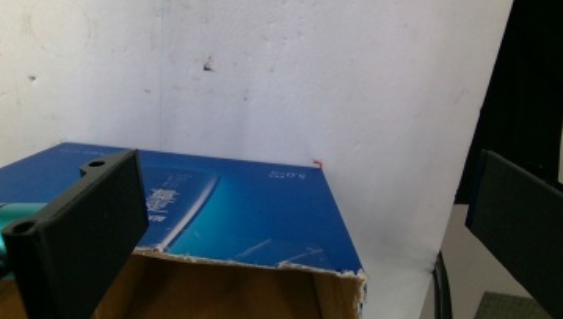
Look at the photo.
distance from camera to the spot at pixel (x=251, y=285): 30.0 centimetres
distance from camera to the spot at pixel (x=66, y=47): 28.6 centimetres
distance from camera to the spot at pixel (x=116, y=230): 8.2 centimetres
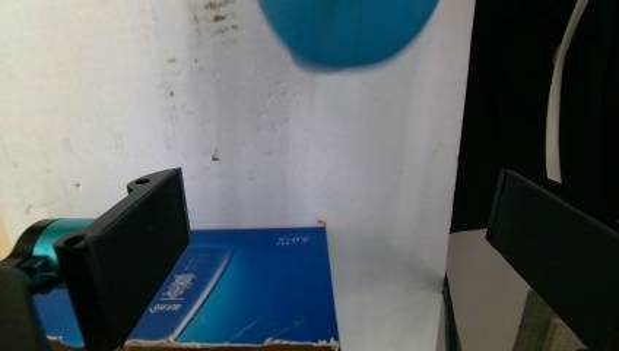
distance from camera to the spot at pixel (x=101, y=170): 33.2 centimetres
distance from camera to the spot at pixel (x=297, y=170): 33.4 centimetres
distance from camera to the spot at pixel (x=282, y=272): 26.9 centimetres
